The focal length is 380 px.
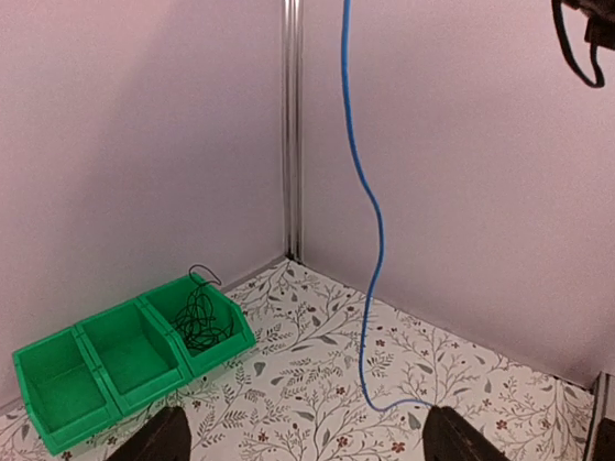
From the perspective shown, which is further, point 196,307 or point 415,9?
point 196,307

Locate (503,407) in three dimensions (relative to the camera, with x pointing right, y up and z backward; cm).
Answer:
(30.6, -27.4, -48.5)

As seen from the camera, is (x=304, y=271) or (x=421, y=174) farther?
(x=304, y=271)

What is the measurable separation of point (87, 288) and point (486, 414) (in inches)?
25.90

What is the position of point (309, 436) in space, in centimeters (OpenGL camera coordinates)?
(0.3, -28.2, -46.3)

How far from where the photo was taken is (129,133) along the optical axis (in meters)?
0.522

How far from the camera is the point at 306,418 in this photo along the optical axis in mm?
491

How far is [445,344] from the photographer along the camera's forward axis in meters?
0.624

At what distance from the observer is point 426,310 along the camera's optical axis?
71.5cm

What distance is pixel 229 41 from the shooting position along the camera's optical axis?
23.78 inches

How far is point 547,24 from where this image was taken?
0.410m

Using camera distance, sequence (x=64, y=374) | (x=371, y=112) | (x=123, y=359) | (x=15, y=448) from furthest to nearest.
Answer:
(x=371, y=112)
(x=123, y=359)
(x=64, y=374)
(x=15, y=448)

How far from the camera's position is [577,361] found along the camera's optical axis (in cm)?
52.5

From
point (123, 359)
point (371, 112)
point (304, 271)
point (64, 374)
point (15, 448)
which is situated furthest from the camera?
point (304, 271)

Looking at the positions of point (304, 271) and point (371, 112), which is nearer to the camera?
point (371, 112)

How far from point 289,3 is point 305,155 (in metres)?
0.325

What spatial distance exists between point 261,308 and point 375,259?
0.253 metres

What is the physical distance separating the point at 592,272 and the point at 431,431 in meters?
0.564

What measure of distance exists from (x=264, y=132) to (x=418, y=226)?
0.354 metres

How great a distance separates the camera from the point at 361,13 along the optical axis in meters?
0.597

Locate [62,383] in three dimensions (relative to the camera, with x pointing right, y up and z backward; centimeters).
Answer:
(-40.6, -25.1, -49.3)

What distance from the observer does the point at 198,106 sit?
1.974ft

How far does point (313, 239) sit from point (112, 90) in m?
0.536
